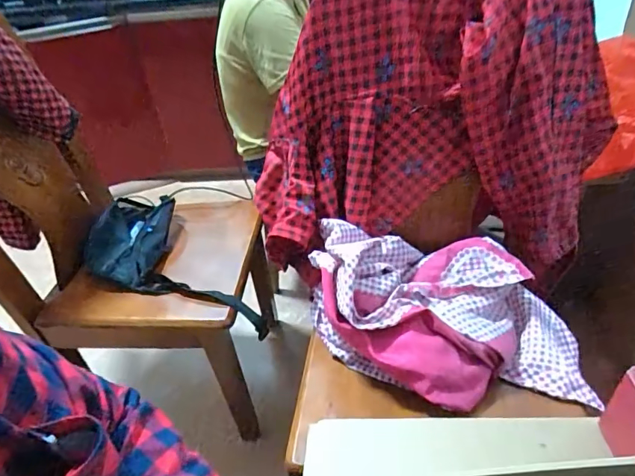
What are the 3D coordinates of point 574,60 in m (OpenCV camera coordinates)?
(0.395, -0.273, 0.666)

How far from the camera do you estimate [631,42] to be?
92.2 cm

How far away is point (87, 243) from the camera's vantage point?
915 millimetres

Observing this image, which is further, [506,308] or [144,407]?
[506,308]

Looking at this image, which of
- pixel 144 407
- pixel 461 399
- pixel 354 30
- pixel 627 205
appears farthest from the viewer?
pixel 627 205

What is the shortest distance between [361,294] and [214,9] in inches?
61.30

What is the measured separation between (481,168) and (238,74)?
2.219 ft

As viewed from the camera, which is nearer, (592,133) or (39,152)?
(592,133)

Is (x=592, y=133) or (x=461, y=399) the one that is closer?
(x=461, y=399)

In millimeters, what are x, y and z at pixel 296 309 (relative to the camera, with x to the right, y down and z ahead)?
(-70, 235, 1424)

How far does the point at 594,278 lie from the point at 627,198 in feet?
0.67

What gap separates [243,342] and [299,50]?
3.154ft

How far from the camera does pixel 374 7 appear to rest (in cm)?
69.1

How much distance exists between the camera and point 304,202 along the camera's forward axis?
2.467ft

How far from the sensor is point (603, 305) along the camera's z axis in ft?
3.42

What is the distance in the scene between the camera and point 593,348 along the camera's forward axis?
3.407 feet

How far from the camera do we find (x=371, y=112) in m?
0.73

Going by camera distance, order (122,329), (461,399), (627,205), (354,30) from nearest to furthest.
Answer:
(461,399) < (354,30) < (122,329) < (627,205)

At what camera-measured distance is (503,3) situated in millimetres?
605

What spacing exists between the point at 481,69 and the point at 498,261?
30.6 centimetres

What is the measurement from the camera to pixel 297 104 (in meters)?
0.75

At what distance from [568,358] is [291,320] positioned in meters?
0.86

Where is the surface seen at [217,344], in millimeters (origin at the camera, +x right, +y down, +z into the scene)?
(-194, 207, 840)
